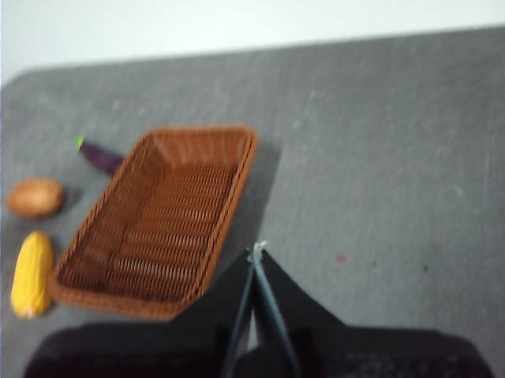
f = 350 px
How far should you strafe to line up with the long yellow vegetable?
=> left: 26.9 cm
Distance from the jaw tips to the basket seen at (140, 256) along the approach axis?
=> 28.0 cm
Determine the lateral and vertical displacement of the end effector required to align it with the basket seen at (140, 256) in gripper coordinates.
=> left: 15.0 cm / down: 17.5 cm
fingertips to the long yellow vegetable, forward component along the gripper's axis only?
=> 23.0 cm
